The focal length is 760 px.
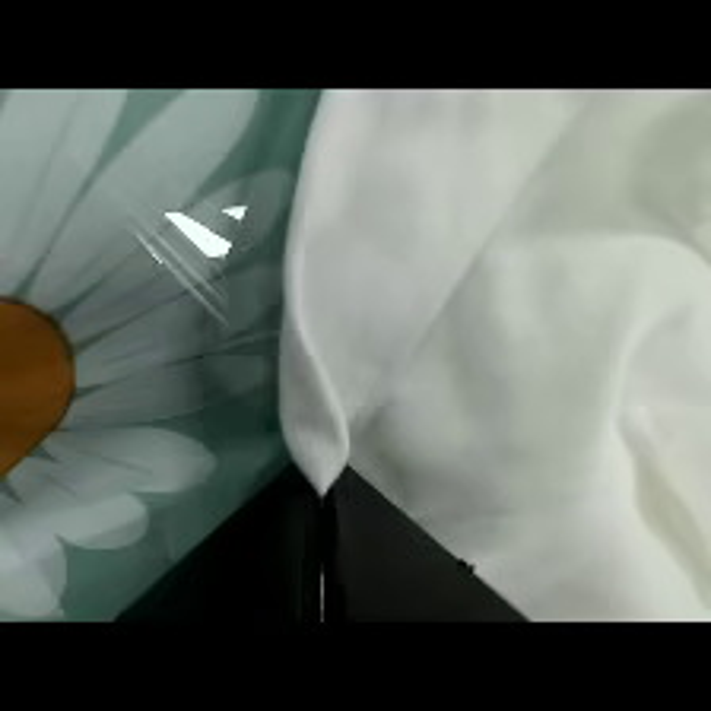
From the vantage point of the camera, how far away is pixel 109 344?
0.121 m

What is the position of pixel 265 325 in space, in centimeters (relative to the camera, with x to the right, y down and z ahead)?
(-1.1, -0.7, 13.0)

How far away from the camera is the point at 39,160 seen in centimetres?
9.5

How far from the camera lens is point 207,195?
0.381 feet

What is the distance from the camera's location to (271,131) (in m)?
0.117

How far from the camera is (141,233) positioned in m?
0.113

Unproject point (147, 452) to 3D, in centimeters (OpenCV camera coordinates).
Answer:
(-3.2, 1.5, 13.2)

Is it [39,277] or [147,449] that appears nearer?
[39,277]

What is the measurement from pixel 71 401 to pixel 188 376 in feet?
0.065

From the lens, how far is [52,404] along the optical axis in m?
0.120

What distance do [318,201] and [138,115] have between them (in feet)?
0.110

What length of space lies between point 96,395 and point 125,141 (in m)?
0.043

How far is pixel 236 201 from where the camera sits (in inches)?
4.74

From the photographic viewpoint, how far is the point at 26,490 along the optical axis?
0.410ft

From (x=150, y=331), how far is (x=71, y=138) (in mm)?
37

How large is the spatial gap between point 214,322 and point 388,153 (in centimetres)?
4.0

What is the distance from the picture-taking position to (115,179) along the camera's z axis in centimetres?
10.4

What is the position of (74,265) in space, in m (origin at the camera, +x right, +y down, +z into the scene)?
(-0.036, -0.015, 0.108)
